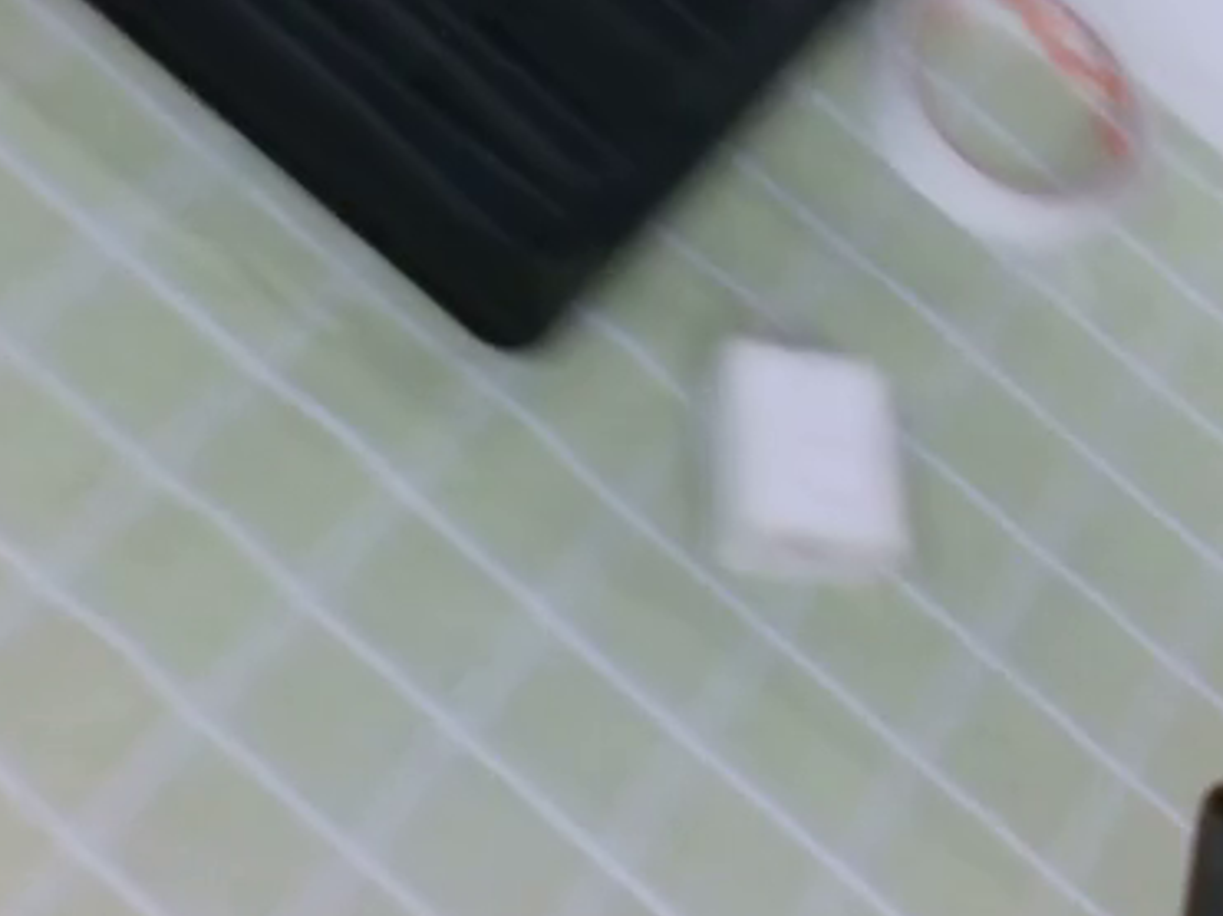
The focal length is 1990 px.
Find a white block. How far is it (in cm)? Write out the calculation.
Location: (805, 426)
Edges: (810, 350), (810, 578)
Span in pixels = 578 − 350 = 228 px
Real span ≈ 6.0 cm
Depth = focal length × real span ÷ span in pixels = 1990 × 6.0 ÷ 228 = 52.4 cm
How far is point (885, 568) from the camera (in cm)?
53.7
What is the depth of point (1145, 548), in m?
0.57
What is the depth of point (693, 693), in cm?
50.3
